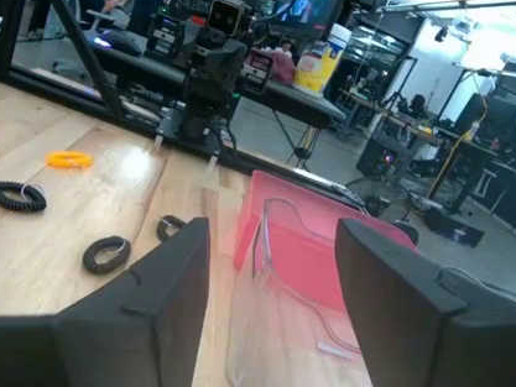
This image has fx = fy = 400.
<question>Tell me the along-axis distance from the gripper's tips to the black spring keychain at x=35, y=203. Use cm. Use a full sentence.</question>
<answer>Along where the gripper points, the separation between its tips and the black spring keychain at x=35, y=203 is 27.5cm.</answer>
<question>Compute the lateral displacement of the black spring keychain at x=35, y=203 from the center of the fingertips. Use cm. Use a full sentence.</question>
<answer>The TCP must translate sideways to align with the black spring keychain at x=35, y=203, by 22.1cm left.</answer>
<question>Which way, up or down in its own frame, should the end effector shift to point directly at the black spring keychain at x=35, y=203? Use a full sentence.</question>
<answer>To aim directly at the black spring keychain at x=35, y=203, the end effector must shift, in its own frame, down.</answer>
